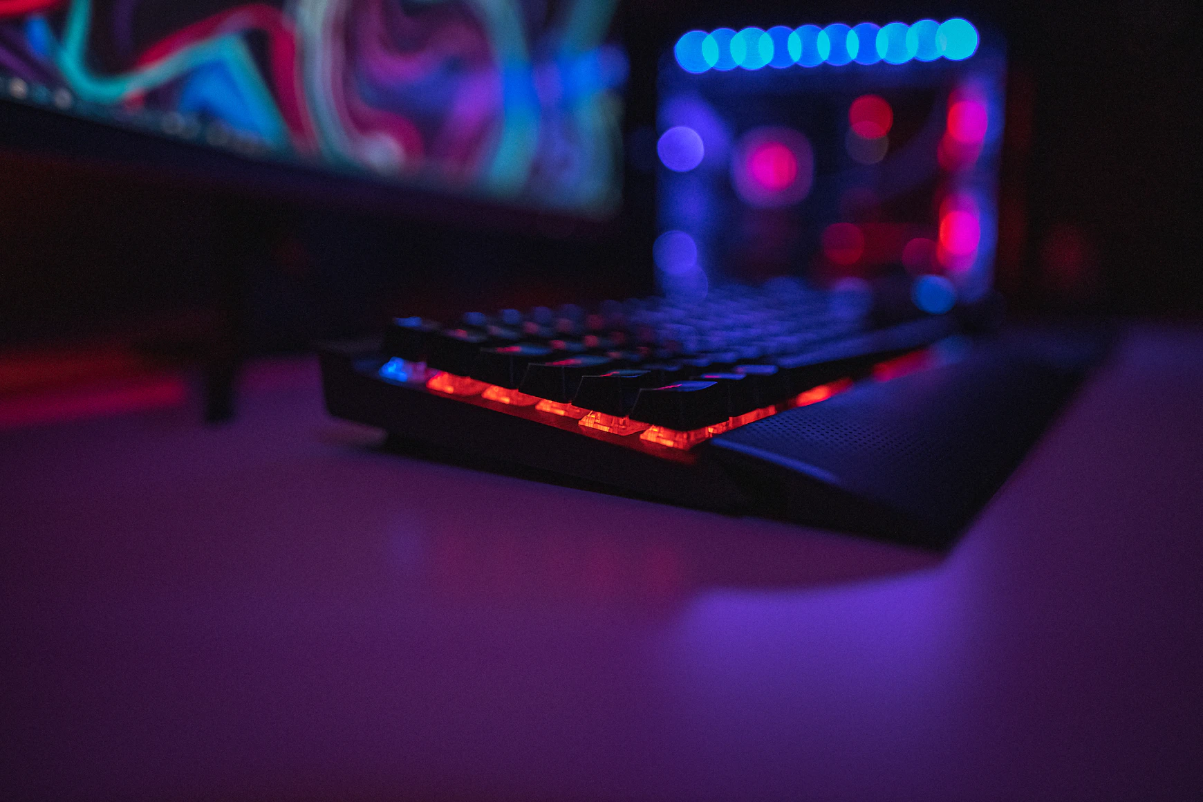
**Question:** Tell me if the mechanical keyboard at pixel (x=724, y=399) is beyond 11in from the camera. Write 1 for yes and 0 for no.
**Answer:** 1

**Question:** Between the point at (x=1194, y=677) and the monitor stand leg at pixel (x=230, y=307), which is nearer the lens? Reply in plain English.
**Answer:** The point at (x=1194, y=677) is the nearer one.

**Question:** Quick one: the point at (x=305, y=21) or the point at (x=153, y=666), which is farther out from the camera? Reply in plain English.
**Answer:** Looks like the point at (x=305, y=21).

